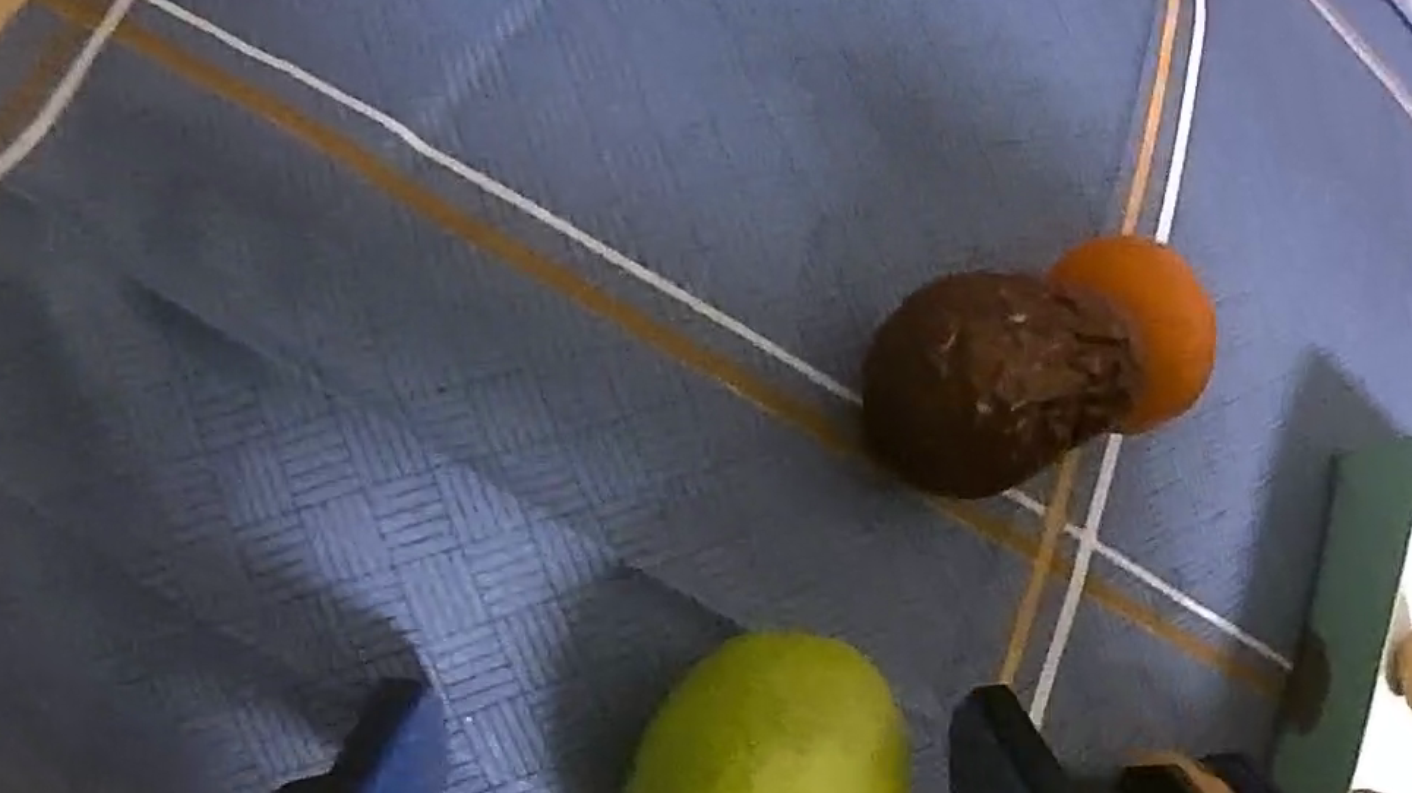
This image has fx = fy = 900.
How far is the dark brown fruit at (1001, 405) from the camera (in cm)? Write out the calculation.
Real span ≈ 3.2 cm
Edges: (1001, 274), (1001, 490)
Span in pixels = 490 - 274 = 216 px
Depth = focal length · real span / span in pixels = 900 · 3.2 / 216 = 13.3 cm
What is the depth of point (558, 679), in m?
0.126
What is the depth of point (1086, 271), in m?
0.140
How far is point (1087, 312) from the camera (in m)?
0.124
